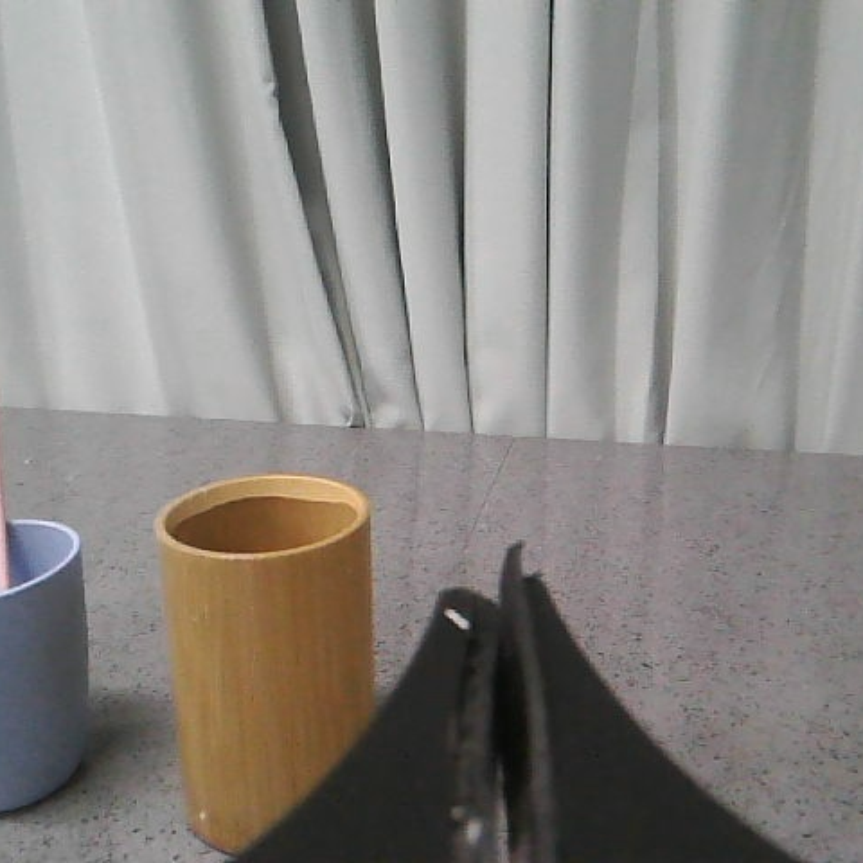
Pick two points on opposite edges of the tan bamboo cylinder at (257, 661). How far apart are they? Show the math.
Real size ~ 7.5 cm
Opposite edges: (172, 671), (371, 650)
Apparent size = sqrt((371 - 172)**2 + (671 - 650)**2) = 200 px
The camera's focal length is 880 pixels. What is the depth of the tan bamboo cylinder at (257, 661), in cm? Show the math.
Depth = focal length * real size / apparent size = 880 * 7.5 / 200 = 33.0 cm
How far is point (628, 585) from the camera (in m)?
0.559
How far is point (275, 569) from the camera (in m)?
0.313
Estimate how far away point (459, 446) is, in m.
0.805
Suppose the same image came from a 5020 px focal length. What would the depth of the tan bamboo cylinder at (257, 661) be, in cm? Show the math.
Depth = focal length * real size / apparent size = 5020 * 7.5 / 200 = 188.2 cm
